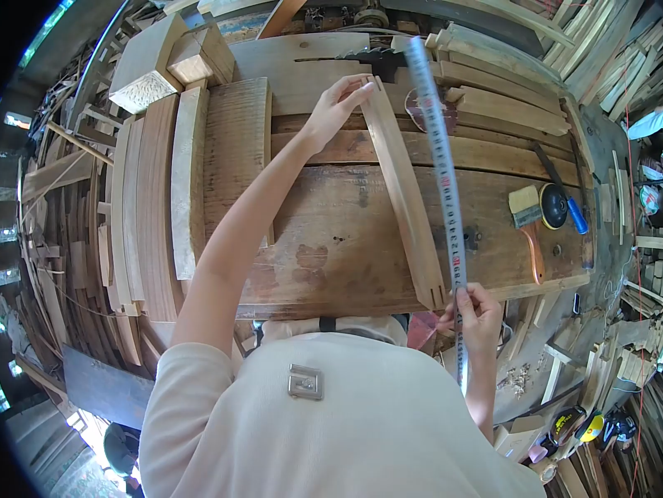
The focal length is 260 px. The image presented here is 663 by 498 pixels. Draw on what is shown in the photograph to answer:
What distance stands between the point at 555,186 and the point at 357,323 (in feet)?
1.567

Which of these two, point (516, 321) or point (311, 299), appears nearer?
point (311, 299)

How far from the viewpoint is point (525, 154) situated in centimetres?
36.1

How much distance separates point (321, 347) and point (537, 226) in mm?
438

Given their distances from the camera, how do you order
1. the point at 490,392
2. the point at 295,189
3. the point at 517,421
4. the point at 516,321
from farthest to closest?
the point at 516,321
the point at 517,421
the point at 295,189
the point at 490,392

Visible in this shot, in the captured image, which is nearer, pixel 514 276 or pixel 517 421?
pixel 514 276

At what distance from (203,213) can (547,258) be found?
0.617m

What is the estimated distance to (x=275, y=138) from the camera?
368mm

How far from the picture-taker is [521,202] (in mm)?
355

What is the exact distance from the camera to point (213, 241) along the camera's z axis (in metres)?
0.257

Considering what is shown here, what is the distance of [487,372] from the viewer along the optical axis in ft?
0.837

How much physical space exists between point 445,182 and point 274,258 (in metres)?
0.262

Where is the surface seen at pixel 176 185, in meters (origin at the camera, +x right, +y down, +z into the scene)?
(-0.216, -0.088, 0.298)

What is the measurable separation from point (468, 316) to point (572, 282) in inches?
15.62

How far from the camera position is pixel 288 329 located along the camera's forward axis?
37.3 centimetres

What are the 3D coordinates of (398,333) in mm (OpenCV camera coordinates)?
(112, 143, 402)

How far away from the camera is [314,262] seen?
38.0 centimetres

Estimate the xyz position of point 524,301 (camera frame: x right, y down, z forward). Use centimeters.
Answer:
(118.8, 32.2, 122.1)

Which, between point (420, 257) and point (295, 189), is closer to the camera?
point (420, 257)

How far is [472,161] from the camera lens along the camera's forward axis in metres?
0.365

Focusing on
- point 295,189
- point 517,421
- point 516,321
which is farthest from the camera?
point 516,321

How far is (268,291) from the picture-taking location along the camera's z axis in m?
0.384

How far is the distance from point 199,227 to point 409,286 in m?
0.322
